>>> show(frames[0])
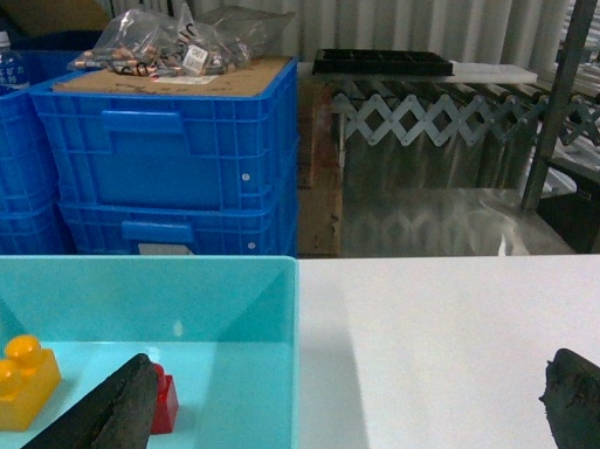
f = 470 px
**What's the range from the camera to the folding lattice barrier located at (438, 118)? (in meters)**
~1.57 metres

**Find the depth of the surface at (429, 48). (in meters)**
~2.05 metres

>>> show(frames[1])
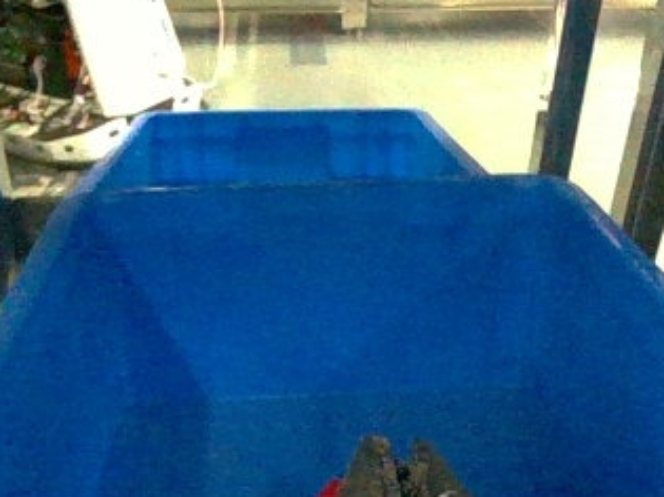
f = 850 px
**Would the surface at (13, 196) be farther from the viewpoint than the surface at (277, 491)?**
yes

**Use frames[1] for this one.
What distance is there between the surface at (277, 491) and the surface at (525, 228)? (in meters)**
~0.24 metres

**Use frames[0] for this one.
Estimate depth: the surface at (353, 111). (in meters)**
~1.52 metres

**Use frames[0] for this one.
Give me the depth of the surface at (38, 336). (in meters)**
~0.48 metres

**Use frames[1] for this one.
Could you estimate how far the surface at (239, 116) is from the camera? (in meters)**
~1.00 metres

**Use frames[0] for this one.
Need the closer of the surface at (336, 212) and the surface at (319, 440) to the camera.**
the surface at (319, 440)

